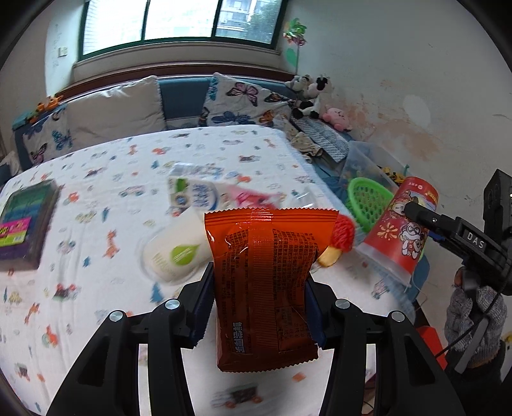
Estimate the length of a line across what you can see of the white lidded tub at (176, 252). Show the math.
True size ≈ 5.7 cm
Opposite edges: (164, 228), (197, 268)
Size in the image = √((197 − 164)² + (268 − 228)²) = 52 px
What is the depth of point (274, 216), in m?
0.113
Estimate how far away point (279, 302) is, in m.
0.097
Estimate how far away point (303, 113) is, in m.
1.206
